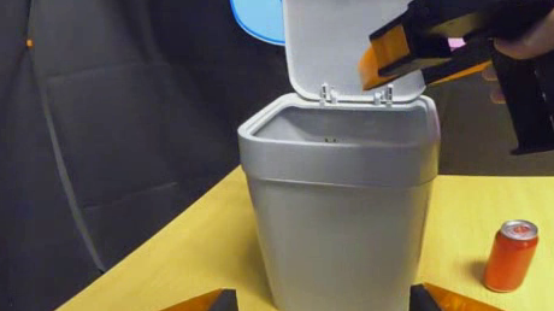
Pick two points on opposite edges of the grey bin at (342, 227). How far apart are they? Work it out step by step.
Real size ≈ 19.3 cm
Edge pixels: (239, 145), (438, 145)
Size in the image = 438 − 239 = 199 px
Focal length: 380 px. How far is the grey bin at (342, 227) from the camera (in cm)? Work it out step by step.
Distance from the camera = focal length × real size ÷ size in the image = 380 × 19.3 ÷ 199 = 36.9 cm
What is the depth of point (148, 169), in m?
0.966
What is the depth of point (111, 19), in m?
0.809
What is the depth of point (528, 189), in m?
0.740
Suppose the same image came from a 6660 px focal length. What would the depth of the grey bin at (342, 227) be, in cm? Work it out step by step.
Distance from the camera = focal length × real size ÷ size in the image = 6660 × 19.3 ÷ 199 = 645.9 cm
